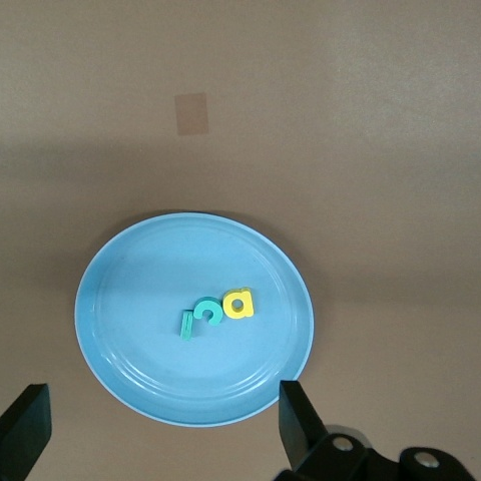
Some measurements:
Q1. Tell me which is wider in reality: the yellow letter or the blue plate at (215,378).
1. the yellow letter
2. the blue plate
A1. 2

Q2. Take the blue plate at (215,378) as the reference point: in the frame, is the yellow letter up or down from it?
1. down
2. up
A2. 2

